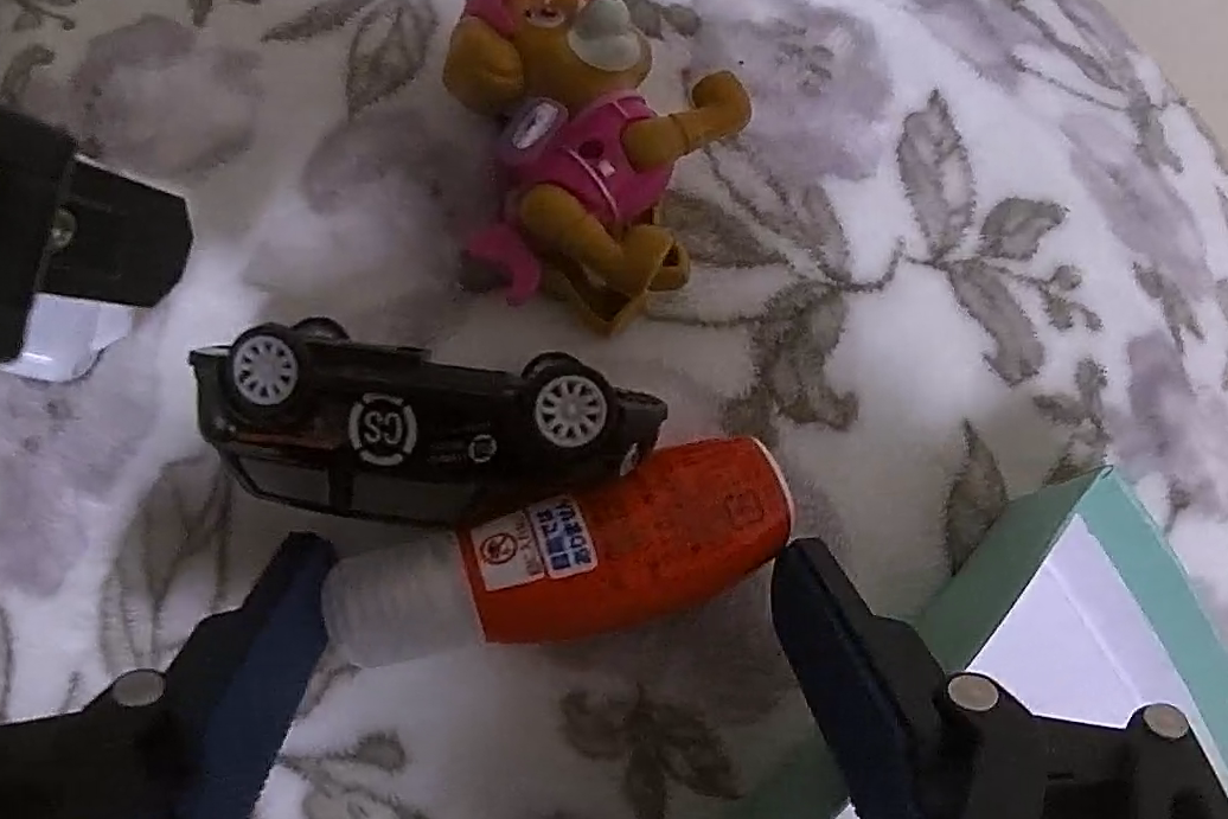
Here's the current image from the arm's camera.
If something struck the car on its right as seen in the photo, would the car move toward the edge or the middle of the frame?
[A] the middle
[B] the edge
B
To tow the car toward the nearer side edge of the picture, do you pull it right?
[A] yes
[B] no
B
